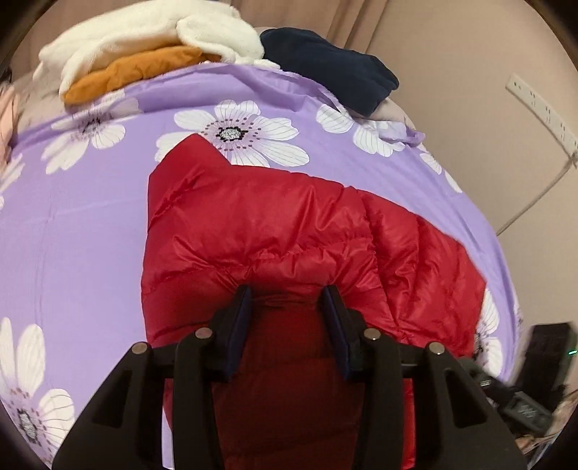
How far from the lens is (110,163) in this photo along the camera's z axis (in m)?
0.229

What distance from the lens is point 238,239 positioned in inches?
4.54

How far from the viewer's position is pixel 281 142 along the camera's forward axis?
1.084ft

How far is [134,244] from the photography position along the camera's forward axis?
0.185m

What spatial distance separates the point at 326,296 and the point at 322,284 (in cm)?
1.1

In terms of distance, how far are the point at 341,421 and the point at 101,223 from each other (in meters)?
0.276

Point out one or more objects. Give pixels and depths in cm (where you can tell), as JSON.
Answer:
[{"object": "navy garment", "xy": [329, 69], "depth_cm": 36.9}, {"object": "red puffer jacket", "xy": [275, 231], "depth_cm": 11.5}, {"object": "purple flowered bedsheet", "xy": [72, 224]}, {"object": "orange garment", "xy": [137, 66]}, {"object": "power strip", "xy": [538, 105]}]

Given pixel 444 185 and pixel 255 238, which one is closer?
pixel 255 238

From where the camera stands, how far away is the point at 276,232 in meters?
0.115

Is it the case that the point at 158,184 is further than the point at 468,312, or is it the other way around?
the point at 158,184

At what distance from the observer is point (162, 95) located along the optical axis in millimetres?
296

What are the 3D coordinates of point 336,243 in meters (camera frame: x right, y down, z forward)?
(0.025, 0.004, 0.117)

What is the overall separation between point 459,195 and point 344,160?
12.29 inches

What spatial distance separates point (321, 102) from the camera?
1.325 ft

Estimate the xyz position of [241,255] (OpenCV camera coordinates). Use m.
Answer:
(-0.025, 0.010, 0.115)

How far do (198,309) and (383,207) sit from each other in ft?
0.388

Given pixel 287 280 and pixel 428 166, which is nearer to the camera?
pixel 287 280

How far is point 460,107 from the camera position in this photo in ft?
2.023
